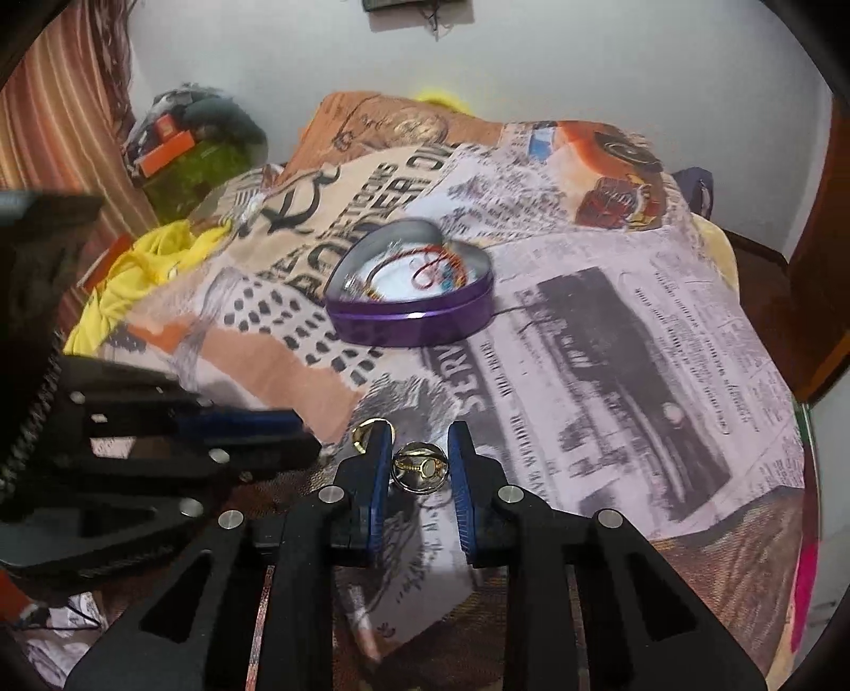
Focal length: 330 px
The breadth of the tin is about 0.098 m.
The depth of the tin is 0.176 m.
